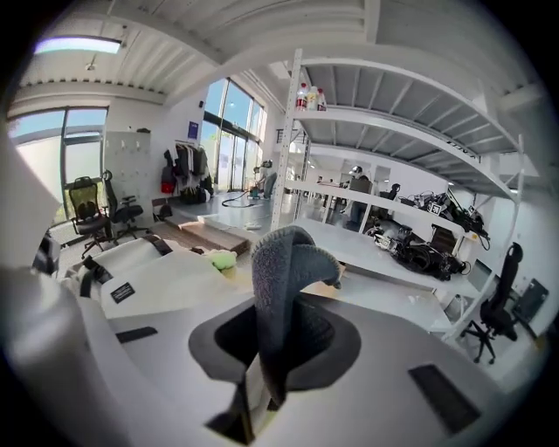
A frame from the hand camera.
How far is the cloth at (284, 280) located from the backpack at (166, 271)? Approximately 0.30m.
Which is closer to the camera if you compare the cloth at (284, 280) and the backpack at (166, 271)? The cloth.
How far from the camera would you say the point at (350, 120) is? Approximately 0.54m.
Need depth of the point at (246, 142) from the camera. Approximately 5.08m.
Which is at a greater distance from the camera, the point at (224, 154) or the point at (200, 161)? The point at (224, 154).
